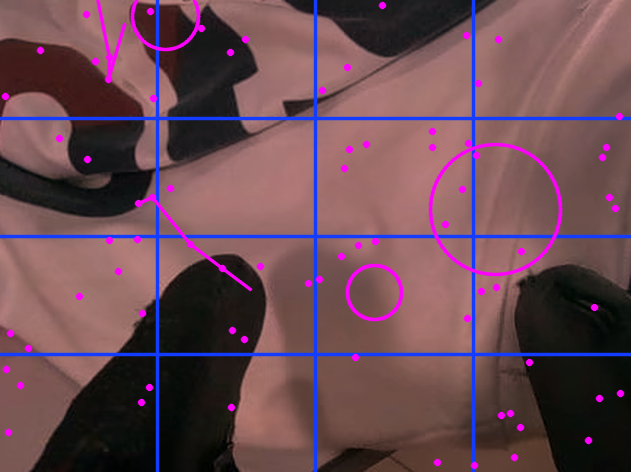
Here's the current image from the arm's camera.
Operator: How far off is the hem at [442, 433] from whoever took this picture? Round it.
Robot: 0.11 meters
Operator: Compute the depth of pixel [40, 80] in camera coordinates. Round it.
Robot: 0.20 meters
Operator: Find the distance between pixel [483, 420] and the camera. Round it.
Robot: 0.11 meters
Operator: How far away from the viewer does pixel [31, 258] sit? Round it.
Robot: 0.18 meters
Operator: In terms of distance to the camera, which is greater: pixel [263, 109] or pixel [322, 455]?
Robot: pixel [263, 109]
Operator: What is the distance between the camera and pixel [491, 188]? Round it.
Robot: 0.12 meters
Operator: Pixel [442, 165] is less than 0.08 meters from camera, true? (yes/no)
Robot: no
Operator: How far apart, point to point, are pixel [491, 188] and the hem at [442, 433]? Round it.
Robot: 0.05 meters
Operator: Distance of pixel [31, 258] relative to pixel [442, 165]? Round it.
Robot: 0.13 meters
